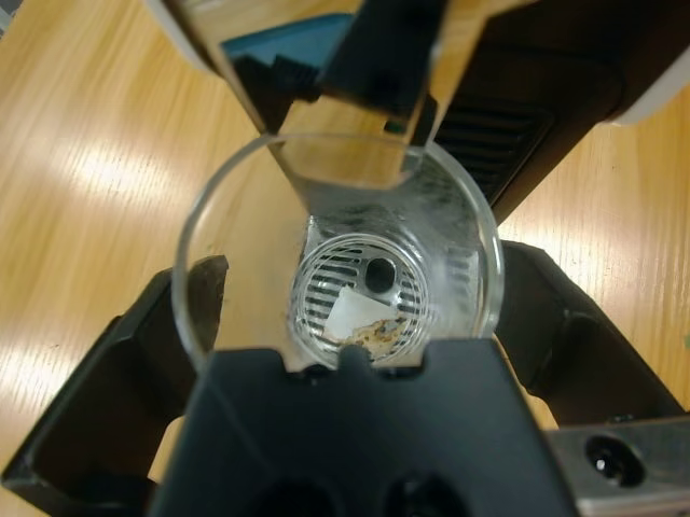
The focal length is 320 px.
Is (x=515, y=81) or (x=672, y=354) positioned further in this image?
(x=672, y=354)

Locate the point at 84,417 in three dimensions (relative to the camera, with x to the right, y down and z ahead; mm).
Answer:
(-52, 27, 62)

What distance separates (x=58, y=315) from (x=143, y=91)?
0.161m

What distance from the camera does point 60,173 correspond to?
217 millimetres

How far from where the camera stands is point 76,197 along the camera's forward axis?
211 mm

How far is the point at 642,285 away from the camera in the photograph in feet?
0.533

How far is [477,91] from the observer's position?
0.062 metres

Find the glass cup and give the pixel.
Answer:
(464, 215)

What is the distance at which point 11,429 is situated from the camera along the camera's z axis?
18.4cm

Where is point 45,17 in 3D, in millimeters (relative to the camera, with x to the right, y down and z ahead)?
(-260, -222, 253)

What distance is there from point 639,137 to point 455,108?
0.185 meters

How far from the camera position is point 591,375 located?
75 millimetres

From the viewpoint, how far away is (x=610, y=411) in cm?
6.9

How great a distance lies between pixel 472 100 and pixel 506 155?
23 mm

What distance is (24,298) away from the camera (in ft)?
0.658

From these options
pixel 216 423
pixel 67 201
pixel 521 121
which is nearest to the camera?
pixel 216 423

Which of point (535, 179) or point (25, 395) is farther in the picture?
point (25, 395)
